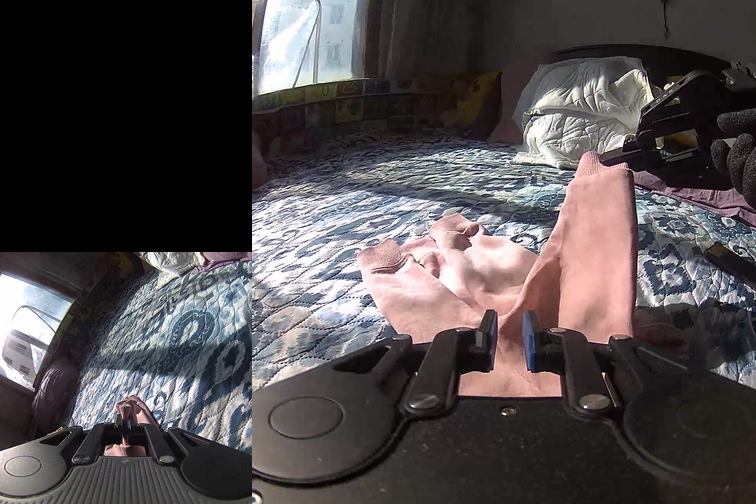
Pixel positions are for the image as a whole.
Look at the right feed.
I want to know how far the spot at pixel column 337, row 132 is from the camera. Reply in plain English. The distance from the camera to the spot at pixel column 337, row 132 is 1373 mm.
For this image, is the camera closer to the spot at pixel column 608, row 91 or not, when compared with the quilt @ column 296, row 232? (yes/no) No.
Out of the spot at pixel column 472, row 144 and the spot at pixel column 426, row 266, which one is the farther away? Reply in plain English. Looking at the spot at pixel column 472, row 144 and the spot at pixel column 426, row 266, the one further back is the spot at pixel column 472, row 144.
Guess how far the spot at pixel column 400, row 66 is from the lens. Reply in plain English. The z-distance from the camera to the spot at pixel column 400, row 66 is 1397 mm.
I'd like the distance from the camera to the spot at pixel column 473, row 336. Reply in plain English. Relative to the camera, the spot at pixel column 473, row 336 sits at a depth of 109 mm.
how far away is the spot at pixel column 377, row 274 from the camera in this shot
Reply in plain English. The range from the camera to the spot at pixel column 377, row 274 is 310 mm.
